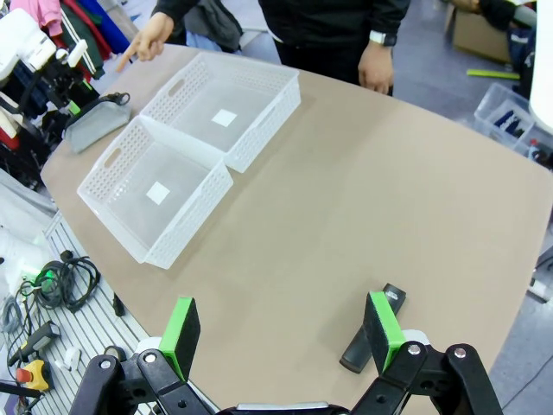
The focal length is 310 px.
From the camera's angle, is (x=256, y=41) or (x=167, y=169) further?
(x=256, y=41)

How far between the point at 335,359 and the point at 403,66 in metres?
2.002

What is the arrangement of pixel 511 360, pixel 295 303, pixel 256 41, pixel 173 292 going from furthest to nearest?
1. pixel 256 41
2. pixel 511 360
3. pixel 173 292
4. pixel 295 303

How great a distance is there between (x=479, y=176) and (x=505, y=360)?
3.465ft

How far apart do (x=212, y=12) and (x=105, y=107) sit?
4.779ft

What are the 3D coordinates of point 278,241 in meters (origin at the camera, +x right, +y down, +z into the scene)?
(0.002, 0.043, 0.479)

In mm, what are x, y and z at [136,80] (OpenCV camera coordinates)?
(-436, -409, 846)

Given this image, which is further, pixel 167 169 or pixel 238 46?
pixel 238 46

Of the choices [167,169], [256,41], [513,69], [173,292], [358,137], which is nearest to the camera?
[173,292]

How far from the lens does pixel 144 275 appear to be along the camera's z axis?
521mm

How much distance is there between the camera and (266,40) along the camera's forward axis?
2.349m

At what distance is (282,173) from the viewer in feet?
1.752

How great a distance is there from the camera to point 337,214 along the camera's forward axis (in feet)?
1.547

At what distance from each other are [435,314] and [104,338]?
0.703 metres

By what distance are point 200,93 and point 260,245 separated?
428 mm

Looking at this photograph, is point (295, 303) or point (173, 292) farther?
point (173, 292)

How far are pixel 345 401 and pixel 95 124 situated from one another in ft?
2.812

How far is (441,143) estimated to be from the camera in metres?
0.473

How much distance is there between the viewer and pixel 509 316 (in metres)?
0.330

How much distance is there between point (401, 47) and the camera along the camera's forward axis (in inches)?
75.25

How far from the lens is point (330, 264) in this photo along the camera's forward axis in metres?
0.440

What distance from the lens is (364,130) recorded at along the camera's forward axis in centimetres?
52.7

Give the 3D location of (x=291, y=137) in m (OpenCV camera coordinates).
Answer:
(0.026, -0.138, 0.563)
